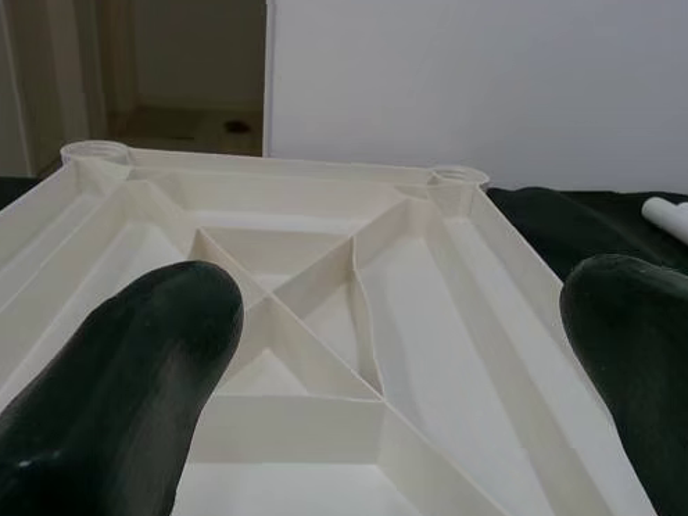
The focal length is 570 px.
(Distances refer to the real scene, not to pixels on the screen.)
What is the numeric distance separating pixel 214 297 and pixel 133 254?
0.298 meters

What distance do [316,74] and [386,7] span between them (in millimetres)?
86

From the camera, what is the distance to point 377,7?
0.503 metres

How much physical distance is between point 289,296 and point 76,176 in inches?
9.79

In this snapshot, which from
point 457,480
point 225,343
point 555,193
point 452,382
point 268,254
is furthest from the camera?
point 555,193

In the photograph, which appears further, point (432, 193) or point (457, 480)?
point (432, 193)

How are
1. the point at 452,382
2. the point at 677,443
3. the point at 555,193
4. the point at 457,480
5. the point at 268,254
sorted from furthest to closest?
the point at 555,193, the point at 268,254, the point at 452,382, the point at 457,480, the point at 677,443

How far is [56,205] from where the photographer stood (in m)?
0.413

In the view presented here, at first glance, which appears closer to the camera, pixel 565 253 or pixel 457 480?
pixel 457 480

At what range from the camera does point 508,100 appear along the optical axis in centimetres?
55.5

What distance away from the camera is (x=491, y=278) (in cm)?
35.6

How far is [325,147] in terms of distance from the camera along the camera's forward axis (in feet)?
1.831

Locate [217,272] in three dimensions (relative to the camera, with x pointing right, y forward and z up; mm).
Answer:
(-22, 97, -2)

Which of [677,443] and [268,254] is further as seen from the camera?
[268,254]

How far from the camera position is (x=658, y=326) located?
0.074 m

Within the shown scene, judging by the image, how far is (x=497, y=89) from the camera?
54.9cm

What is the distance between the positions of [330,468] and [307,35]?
40.4 centimetres

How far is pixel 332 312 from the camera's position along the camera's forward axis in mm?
321

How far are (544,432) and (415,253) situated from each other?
0.194 metres

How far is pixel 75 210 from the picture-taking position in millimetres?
435

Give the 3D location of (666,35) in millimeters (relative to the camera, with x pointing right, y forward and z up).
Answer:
(316, 542, 218)

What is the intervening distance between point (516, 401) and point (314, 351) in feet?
0.313

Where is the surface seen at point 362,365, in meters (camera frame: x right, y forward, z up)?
(0.009, 0.275, -0.052)
